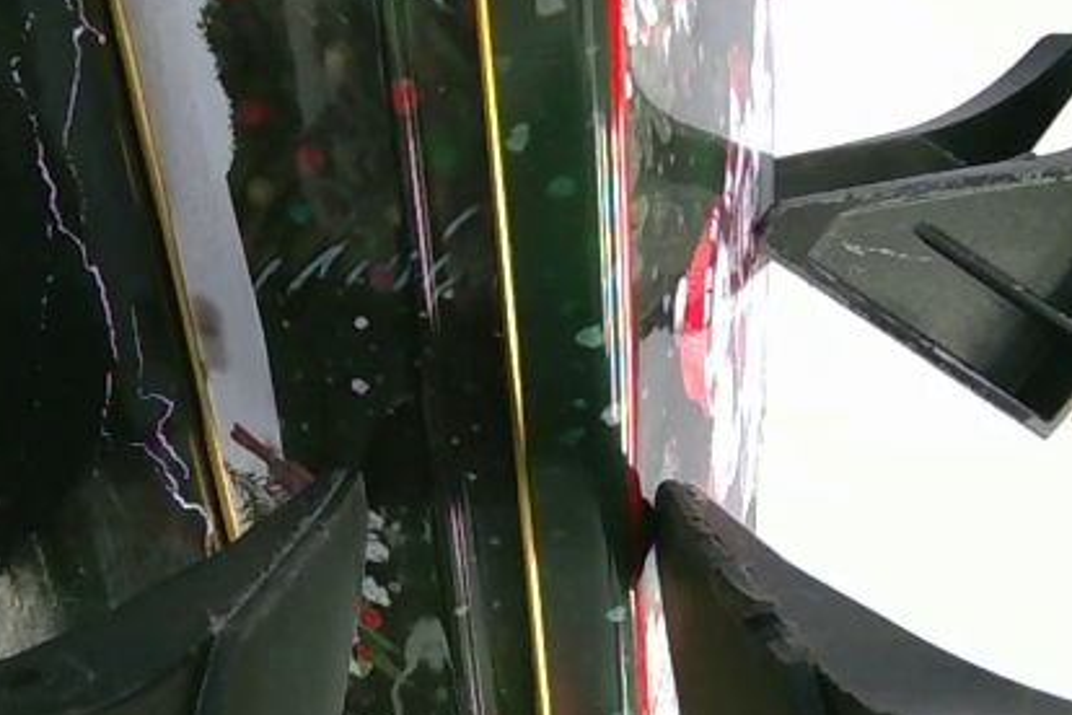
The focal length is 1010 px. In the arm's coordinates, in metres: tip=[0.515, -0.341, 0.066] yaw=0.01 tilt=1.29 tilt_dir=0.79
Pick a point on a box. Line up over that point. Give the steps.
Box: pixel (446, 19)
Where the gripper would land: (508, 497)
Gap right in the picture ~ -0.025 m
Gap up in the picture ~ 0.063 m
Picture right, in the arm's axes = (cos(yaw), sin(yaw)) = (cos(0.01), sin(0.01)) = (1.000, 0.010)
Picture up, in the arm's axes = (-sin(yaw), cos(yaw)) = (-0.010, 1.000)
Move = gap right * picture right + gap up * picture up = -0.025 * (1.000, 0.010) + 0.063 * (-0.010, 1.000) = (-0.026, 0.063) m
Goal = tip + move = (0.515, -0.341) + (-0.026, 0.063) = (0.489, -0.278) m
Length of the move = sqrt((-0.026)**2 + 0.063**2) = 0.068 m
Lined up before moving (within 0.02 m)? 0.068 >= 0.02, so no
